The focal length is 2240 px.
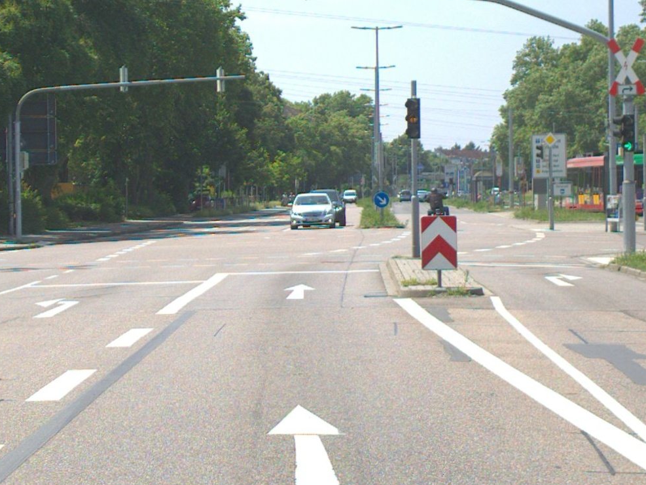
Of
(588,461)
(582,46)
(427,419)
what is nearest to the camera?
(588,461)

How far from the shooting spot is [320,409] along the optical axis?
1584 cm

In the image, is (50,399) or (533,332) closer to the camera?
(50,399)

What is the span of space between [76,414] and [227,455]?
281cm

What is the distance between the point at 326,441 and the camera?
13827 millimetres

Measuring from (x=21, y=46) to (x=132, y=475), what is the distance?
67.9 m

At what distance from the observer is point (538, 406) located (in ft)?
53.7

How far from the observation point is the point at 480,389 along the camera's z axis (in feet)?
58.4

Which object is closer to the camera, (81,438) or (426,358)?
(81,438)

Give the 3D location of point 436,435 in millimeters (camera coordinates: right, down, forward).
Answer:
(723, 1221, 14376)

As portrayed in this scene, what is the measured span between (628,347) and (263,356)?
4.05 m

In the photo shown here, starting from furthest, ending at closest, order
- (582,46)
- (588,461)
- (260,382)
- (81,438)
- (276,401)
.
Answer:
(582,46), (260,382), (276,401), (81,438), (588,461)

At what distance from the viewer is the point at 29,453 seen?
44.7 ft

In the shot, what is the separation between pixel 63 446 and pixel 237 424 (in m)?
1.64

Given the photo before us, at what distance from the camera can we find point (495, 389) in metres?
17.7

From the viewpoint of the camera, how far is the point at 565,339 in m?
23.9

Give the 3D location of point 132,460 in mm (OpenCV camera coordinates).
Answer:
(-1102, 1253, 12983)

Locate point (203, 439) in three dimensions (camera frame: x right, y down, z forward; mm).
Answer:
(-745, 1217, 13951)

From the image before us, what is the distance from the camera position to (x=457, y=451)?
1342 cm

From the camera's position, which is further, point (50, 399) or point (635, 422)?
point (50, 399)

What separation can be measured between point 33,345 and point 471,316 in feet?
20.9

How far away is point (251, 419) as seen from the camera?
15112 mm

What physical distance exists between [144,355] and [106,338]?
2831 mm
